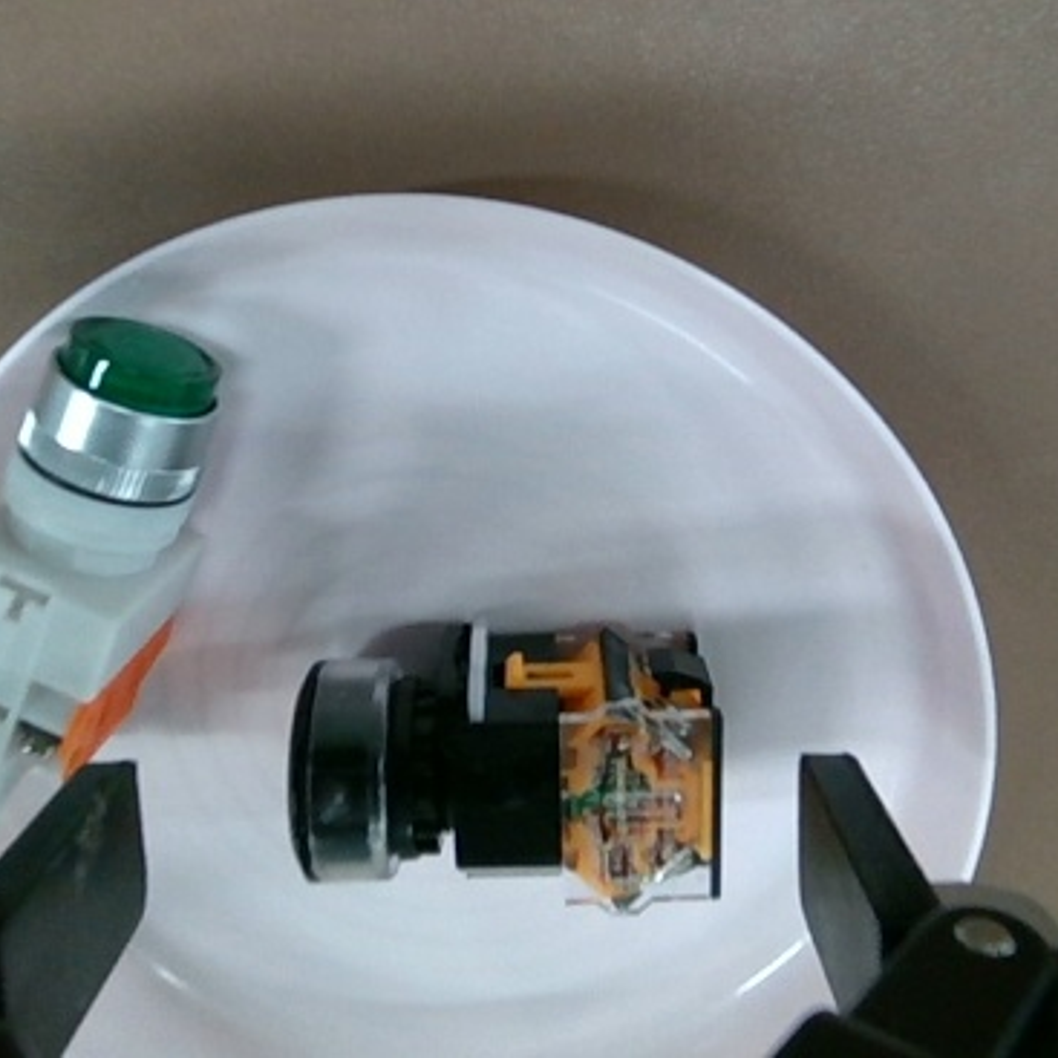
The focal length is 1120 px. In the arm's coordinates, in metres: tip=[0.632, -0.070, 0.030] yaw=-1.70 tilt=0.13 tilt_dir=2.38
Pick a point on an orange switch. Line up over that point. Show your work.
Orange switch: pixel (494, 788)
Going straight down, the gripper lands at: (474, 755)
Error right in the image ≈ 0.004 m
Error up in the image ≈ -0.006 m
Image right, in the arm's axes = (cos(yaw), sin(yaw)) = (cos(-1.70), sin(-1.70)) = (-0.129, -0.992)
Image up, in the arm's axes = (-sin(yaw), cos(yaw)) = (0.992, -0.129)
Move = error right × image right + error up × image up = 0.004 × (-0.129, -0.992) + (-0.006) × (0.992, -0.129) = (-0.006, -0.003) m
Goal = tip + move = (0.632, -0.070) + (-0.006, -0.003) = (0.626, -0.073) m
Length of the move = √((-0.006)² + (-0.003)²) = 0.007 m
Already lined up (within 0.02 m)? 0.007 < 0.02, so yes
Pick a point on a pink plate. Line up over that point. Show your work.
Pink plate: pixel (566, 399)
Going straight down, the gripper lands at: (474, 755)
Error right in the image ≈ 0.013 m
Error up in the image ≈ 0.049 m
Image right, in the arm's axes = (cos(yaw), sin(yaw)) = (cos(-1.70), sin(-1.70)) = (-0.129, -0.992)
Image up, in the arm's axes = (-sin(yaw), cos(yaw)) = (0.992, -0.129)
Move = error right × image right + error up × image up = 0.013 × (-0.129, -0.992) + 0.049 × (0.992, -0.129) = (0.047, -0.019) m
Goal = tip + move = (0.632, -0.070) + (0.047, -0.019) = (0.679, -0.089) m
Length of the move = √(0.047² + (-0.019)²) = 0.051 m
Already lined up (within 0.02 m)? 0.051 ≥ 0.02, so no
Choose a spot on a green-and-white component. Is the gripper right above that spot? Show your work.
Green-and-white component: pixel (90, 511)
Going straight down, the gripper lands at: (474, 755)
Error right in the image ≈ -0.055 m
Error up in the image ≈ 0.038 m
Image right, in the arm's axes = (cos(yaw), sin(yaw)) = (cos(-1.70), sin(-1.70)) = (-0.129, -0.992)
Image up, in the arm's axes = (-sin(yaw), cos(yaw)) = (0.992, -0.129)
Move = error right × image right + error up × image up = -0.055 × (-0.129, -0.992) + 0.038 × (0.992, -0.129) = (0.045, 0.050) m
Goal = tip + move = (0.632, -0.070) + (0.045, 0.050) = (0.677, -0.020) m
Length of the move = √(0.045² + 0.050²) = 0.067 m
Lined up (within 0.02 m)? 0.067 ≥ 0.02, so no
